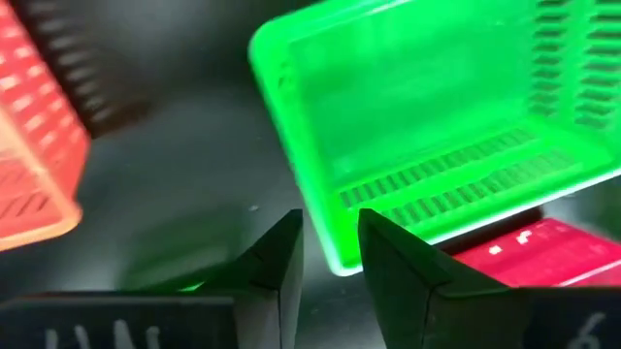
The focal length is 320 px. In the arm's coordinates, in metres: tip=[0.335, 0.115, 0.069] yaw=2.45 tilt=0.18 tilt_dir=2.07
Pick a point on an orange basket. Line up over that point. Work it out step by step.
Orange basket: pixel (33, 125)
Going straight down, the gripper lands at: (306, 153)
Gap right in the picture ≈ -0.103 m
Gap up in the picture ≈ 0.030 m
Picture right, in the arm's axes = (cos(yaw), sin(yaw)) = (cos(2.45), sin(2.45)) = (-0.770, 0.638)
Picture up, in the arm's axes = (-sin(yaw), cos(yaw)) = (-0.638, -0.770)
Move = gap right * picture right + gap up * picture up = -0.103 * (-0.770, 0.638) + 0.030 * (-0.638, -0.770) = (0.060, -0.089) m
Goal = tip + move = (0.335, 0.115) + (0.060, -0.089) = (0.395, 0.026) m
Length of the move = sqrt(0.060^2 + (-0.089)^2) = 0.107 m
Lined up already (within 0.02 m)? 0.107 >= 0.02, so no
